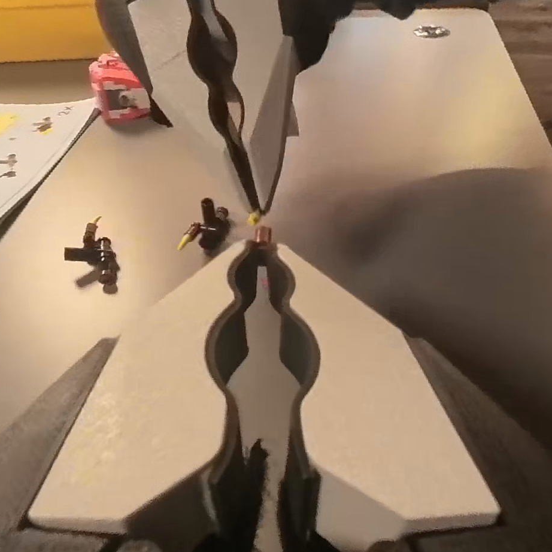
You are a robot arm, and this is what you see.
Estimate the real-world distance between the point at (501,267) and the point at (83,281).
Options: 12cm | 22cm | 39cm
22cm

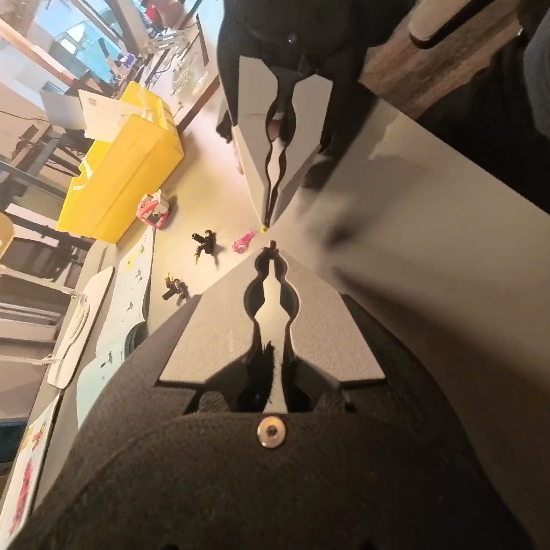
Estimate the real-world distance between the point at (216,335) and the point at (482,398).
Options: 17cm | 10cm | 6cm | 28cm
10cm

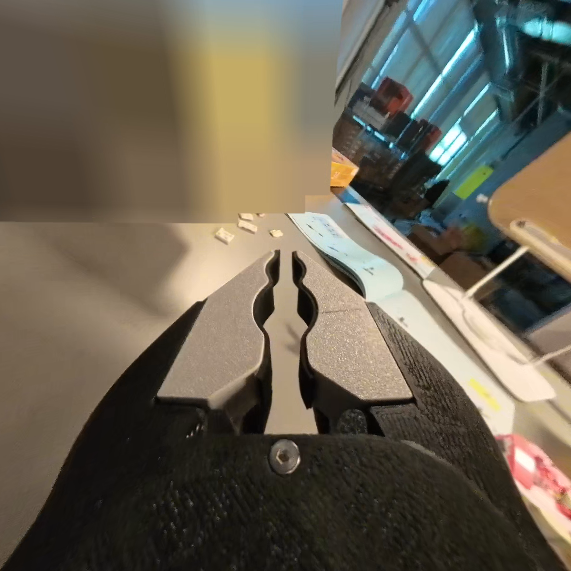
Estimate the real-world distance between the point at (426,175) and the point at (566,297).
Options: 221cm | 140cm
221cm

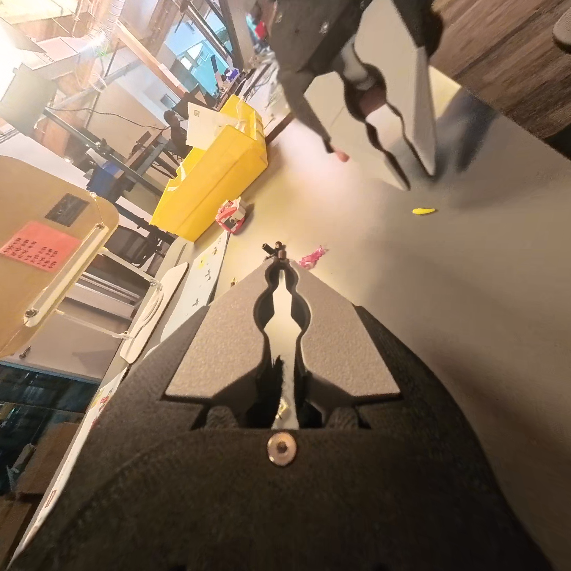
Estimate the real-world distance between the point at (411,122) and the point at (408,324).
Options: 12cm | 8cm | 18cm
12cm

